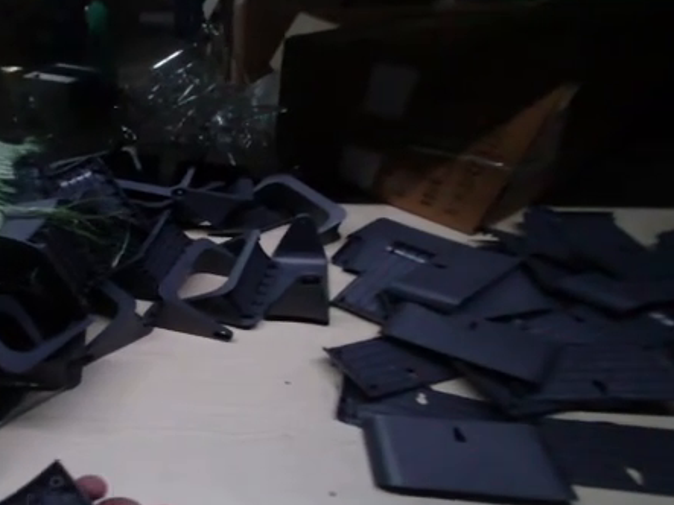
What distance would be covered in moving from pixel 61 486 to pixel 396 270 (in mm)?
471

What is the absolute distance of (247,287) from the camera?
0.545 metres

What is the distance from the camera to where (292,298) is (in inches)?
20.71

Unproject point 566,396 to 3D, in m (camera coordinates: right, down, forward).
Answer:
(0.185, 0.168, 0.514)

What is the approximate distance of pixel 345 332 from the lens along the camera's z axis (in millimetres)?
563

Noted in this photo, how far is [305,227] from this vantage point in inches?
24.28

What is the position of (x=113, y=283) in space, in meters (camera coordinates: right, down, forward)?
(-0.228, 0.043, 0.471)

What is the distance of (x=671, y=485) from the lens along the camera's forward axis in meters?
0.479

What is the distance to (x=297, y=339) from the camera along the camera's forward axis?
21.17 inches

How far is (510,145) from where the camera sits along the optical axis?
0.660 m

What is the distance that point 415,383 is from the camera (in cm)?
51.1

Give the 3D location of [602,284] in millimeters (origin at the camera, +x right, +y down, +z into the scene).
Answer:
(261, 47, 648)

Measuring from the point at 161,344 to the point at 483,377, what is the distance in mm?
302

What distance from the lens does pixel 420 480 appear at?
412 mm
